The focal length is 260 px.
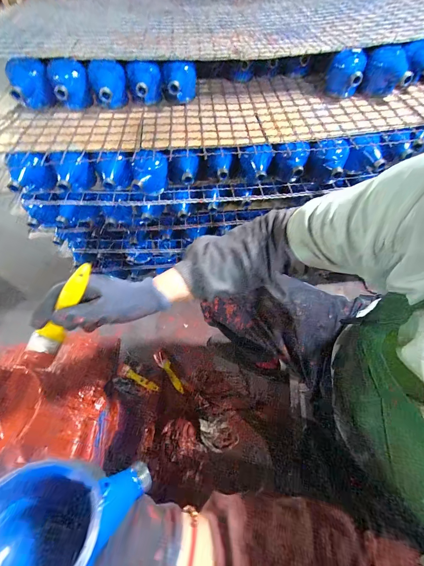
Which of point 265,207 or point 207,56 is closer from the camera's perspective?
point 207,56

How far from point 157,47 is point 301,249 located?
1.917 feet

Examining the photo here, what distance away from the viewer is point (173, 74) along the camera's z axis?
1.988ft

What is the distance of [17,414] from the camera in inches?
16.60

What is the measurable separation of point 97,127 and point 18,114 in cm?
19.4

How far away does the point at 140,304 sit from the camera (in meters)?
0.340

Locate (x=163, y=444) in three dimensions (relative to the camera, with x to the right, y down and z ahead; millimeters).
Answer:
(-131, 432, 690)

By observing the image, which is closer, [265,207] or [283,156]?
[283,156]

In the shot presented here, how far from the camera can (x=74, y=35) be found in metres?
0.626

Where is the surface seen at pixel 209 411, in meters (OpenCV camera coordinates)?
(-0.009, 0.378, 0.754)

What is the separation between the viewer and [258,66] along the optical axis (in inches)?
26.57

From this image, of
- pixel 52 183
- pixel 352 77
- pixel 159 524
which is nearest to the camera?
pixel 159 524

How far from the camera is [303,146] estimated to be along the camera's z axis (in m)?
0.576

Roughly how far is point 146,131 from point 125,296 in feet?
1.474

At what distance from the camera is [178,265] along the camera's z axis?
1.274ft

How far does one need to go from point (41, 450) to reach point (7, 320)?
0.634 metres

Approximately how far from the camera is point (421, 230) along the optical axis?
0.706 feet

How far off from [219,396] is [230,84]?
3.006 feet

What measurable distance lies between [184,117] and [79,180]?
29.7 centimetres

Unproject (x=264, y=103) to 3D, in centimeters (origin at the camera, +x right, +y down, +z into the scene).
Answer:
(13.8, -46.9, 67.3)

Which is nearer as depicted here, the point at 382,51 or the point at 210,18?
the point at 382,51

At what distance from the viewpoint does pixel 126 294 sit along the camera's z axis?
0.337 metres

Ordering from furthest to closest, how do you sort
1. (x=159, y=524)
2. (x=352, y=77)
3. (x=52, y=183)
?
(x=352, y=77)
(x=52, y=183)
(x=159, y=524)
